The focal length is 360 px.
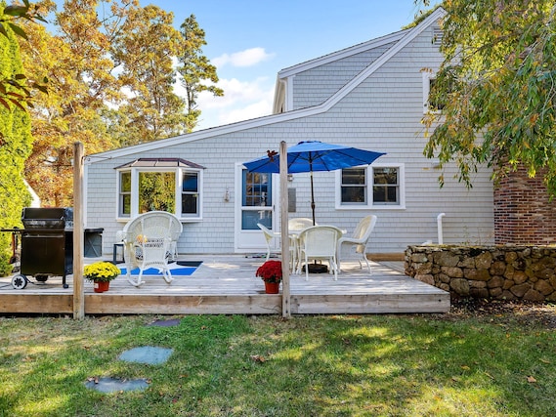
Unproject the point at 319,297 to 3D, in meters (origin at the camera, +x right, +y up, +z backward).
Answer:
(0.49, -1.05, -4.24)

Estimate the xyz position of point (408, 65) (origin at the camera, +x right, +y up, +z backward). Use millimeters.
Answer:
(3122, 3395, -8515)

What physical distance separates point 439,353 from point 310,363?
3.89 feet

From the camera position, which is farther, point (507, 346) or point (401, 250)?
point (401, 250)

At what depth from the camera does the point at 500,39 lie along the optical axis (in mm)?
5318

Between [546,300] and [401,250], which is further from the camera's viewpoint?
[401,250]

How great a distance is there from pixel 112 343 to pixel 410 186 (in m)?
7.08

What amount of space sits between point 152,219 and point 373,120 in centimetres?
575

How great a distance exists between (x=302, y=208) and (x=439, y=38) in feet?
17.4

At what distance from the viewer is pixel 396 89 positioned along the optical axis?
8.48m

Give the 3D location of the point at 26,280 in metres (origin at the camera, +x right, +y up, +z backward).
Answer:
(-3.16, -0.91, -4.67)

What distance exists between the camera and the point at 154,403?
2.41 meters

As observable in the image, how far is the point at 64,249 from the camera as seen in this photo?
186 inches

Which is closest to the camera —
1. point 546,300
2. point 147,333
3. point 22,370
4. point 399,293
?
point 22,370

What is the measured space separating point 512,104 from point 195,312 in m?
4.18

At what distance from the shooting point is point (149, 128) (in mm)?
19921

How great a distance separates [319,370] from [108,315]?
2732 mm

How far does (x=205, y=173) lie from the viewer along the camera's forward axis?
331 inches

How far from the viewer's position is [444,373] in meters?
2.81

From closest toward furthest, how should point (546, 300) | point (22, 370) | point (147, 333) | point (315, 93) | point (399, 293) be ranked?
point (22, 370) < point (147, 333) < point (399, 293) < point (546, 300) < point (315, 93)

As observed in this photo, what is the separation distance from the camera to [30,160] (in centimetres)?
1418

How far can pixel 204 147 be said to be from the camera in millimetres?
8417

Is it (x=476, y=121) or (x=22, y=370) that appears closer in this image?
(x=22, y=370)
